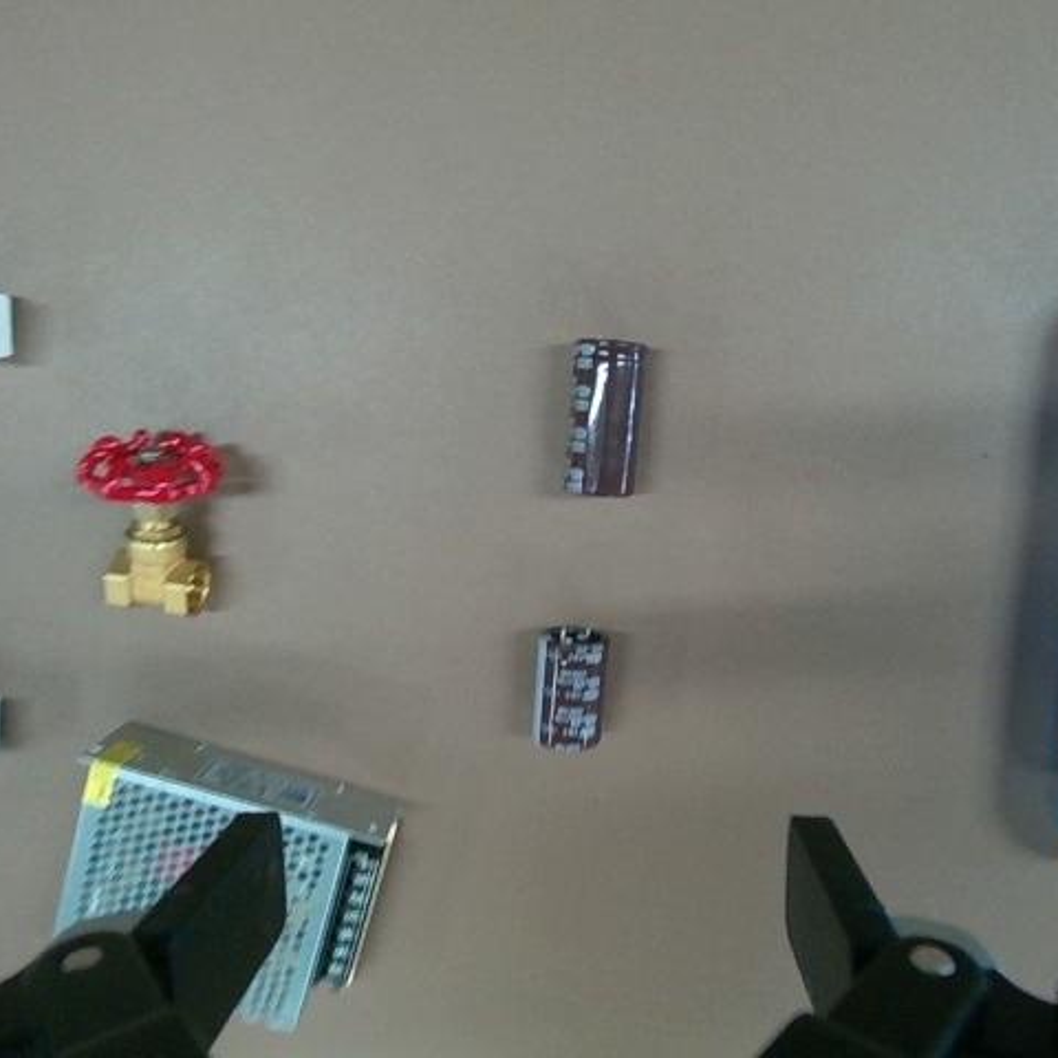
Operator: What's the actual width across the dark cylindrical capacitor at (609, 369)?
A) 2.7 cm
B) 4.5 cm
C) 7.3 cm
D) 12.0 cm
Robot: A
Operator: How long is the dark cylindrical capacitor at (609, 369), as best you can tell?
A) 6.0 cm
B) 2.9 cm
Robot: A
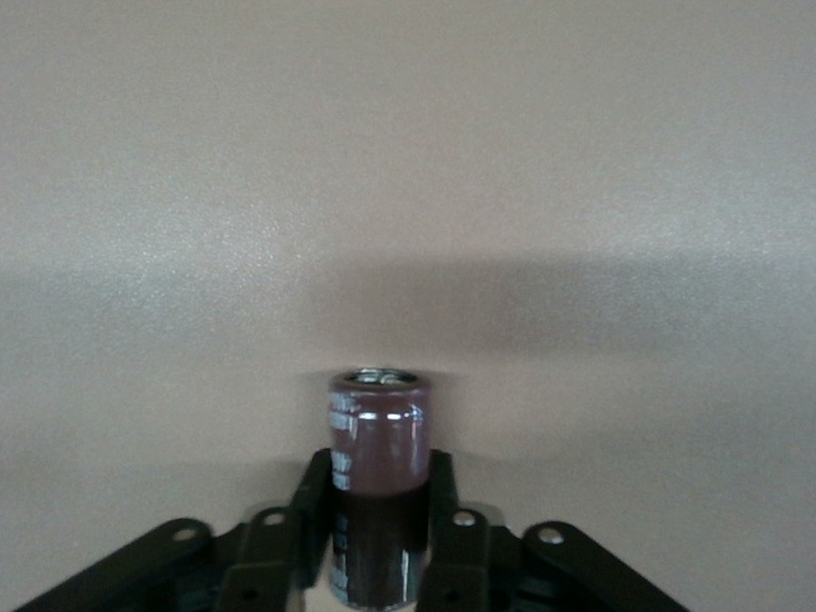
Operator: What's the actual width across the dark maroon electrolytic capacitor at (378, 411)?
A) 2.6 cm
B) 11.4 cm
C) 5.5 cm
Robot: A
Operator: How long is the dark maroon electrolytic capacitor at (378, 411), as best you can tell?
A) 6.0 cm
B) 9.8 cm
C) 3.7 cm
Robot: C
